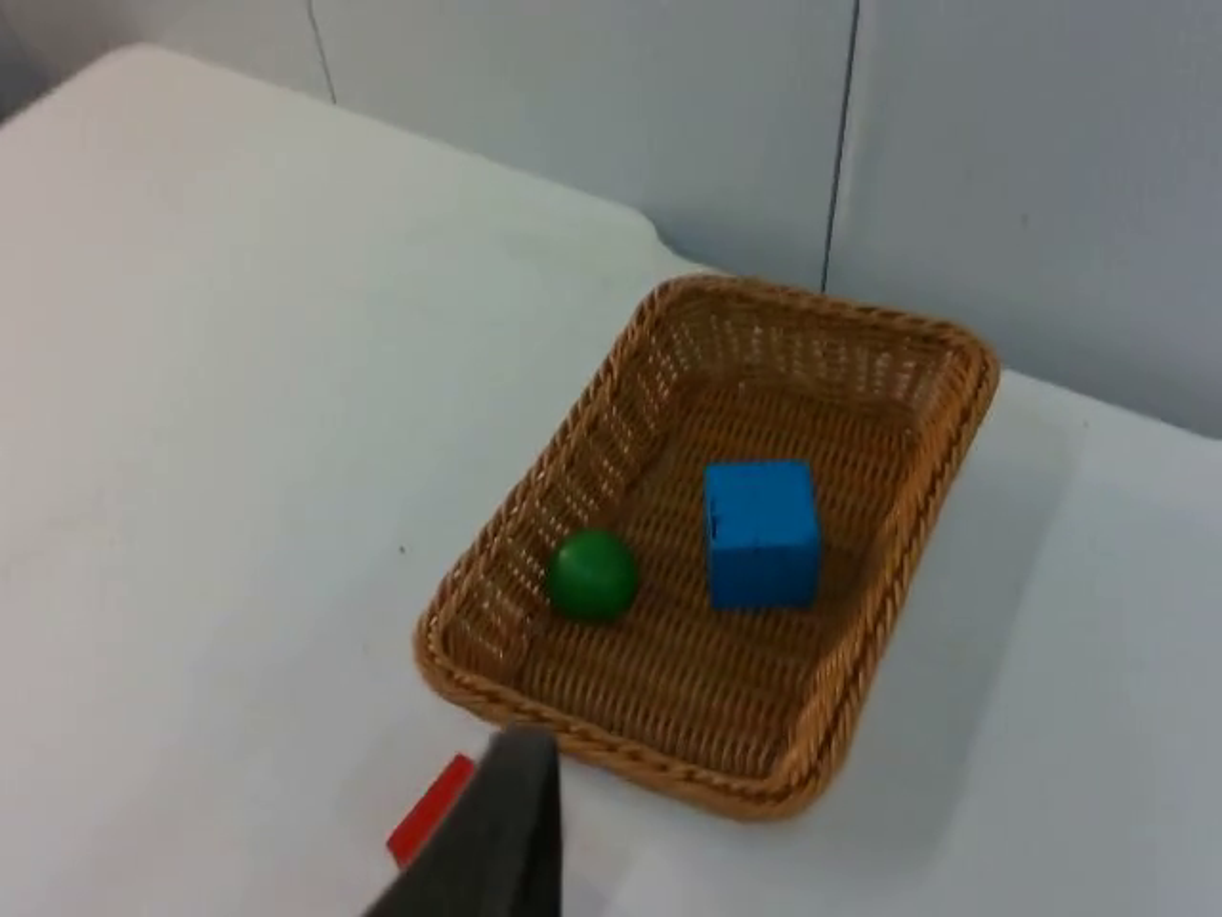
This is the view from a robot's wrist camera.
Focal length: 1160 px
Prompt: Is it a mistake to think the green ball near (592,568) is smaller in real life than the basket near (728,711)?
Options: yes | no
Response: no

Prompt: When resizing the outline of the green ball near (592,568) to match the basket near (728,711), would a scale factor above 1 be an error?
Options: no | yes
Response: no

